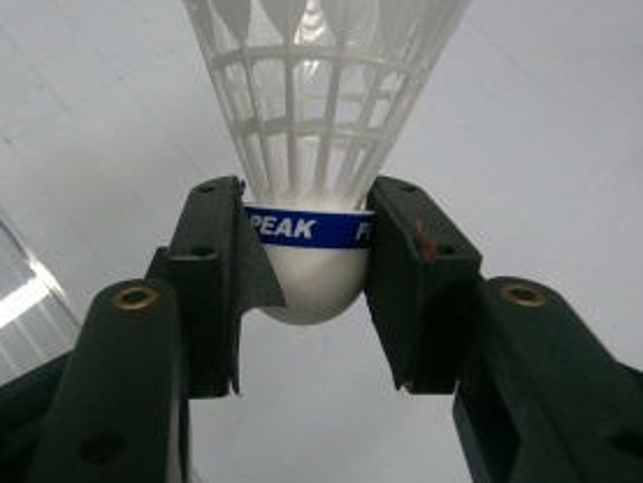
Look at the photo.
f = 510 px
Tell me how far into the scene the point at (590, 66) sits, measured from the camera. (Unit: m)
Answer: 0.306
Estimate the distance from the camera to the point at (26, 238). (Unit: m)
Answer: 0.201
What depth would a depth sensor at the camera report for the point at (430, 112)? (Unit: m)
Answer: 0.269
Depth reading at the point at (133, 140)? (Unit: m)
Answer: 0.227
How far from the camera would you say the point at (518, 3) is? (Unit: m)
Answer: 0.311
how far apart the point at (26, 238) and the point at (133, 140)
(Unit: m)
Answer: 0.064
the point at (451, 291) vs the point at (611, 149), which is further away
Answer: point at (611, 149)
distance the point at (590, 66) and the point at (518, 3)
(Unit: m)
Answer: 0.056
